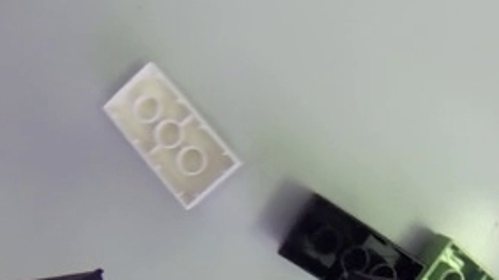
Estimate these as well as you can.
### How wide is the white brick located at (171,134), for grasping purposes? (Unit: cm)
3.5cm.

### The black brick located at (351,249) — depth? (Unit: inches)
6.7in.

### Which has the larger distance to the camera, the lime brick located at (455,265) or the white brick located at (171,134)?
The white brick.

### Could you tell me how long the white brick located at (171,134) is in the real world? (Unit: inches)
2.8in.

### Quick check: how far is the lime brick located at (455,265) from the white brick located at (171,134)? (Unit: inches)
6.0in.

